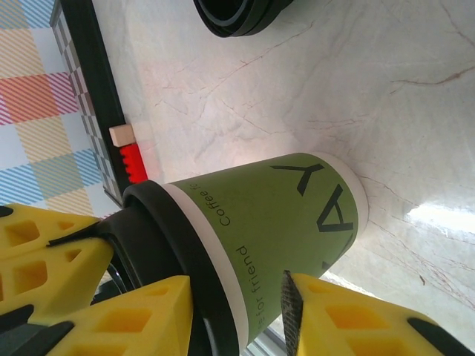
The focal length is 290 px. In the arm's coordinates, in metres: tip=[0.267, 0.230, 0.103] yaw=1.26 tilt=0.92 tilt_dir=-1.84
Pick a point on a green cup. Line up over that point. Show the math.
Green cup: pixel (297, 215)
Going straight down, the gripper lands at: (244, 284)
Error right in the image ~ -0.014 m, ignoring height (the point only appears right of the landing spot because of the viewpoint)
Error up in the image ~ 0.003 m
Image right, in the arm's axes = (cos(yaw), sin(yaw)) = (cos(1.26), sin(1.26)) = (0.306, 0.952)
Image up, in the arm's axes = (-sin(yaw), cos(yaw)) = (-0.952, 0.306)
Move = error right * image right + error up * image up = -0.014 * (0.306, 0.952) + 0.003 * (-0.952, 0.306) = (-0.007, -0.012) m
Goal = tip + move = (0.267, 0.230) + (-0.007, -0.012) = (0.260, 0.218) m
Distance to move = sqrt((-0.007)**2 + (-0.012)**2) = 0.014 m
Lined up before moving (within 0.02 m)? 0.014 < 0.02, so yes
